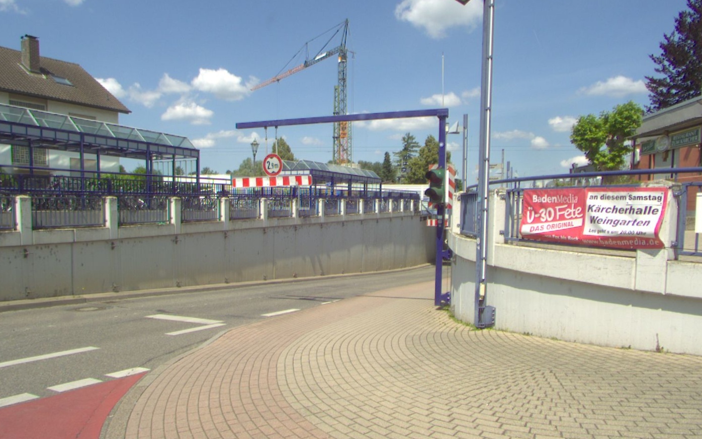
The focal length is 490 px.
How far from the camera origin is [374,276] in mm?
29028

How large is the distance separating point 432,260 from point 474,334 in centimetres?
3947

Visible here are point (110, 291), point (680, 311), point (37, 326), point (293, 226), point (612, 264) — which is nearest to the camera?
point (680, 311)

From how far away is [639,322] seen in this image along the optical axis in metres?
5.85

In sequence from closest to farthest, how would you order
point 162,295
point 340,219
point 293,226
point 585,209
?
point 585,209 < point 162,295 < point 293,226 < point 340,219

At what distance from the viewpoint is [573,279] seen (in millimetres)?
6433

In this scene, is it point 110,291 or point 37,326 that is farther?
point 110,291

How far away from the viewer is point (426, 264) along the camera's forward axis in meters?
43.7

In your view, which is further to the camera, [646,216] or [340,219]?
[340,219]

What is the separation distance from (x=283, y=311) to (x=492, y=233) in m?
6.11

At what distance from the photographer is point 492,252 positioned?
7.93 m

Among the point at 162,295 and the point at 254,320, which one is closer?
the point at 254,320

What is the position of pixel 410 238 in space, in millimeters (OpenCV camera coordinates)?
(4565, 1440, 39246)

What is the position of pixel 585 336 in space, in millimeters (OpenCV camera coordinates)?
(2922, 1408, 6373)

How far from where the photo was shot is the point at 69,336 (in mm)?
8039

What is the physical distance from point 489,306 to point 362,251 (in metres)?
22.3

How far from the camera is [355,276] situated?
2841 centimetres

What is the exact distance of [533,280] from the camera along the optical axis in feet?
23.5

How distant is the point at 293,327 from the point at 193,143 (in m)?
14.3

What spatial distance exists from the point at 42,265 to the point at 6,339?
5085 mm

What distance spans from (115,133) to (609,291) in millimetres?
16309

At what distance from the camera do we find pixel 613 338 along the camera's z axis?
6071 mm

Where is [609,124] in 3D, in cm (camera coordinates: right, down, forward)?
(1351, -474, 2725)
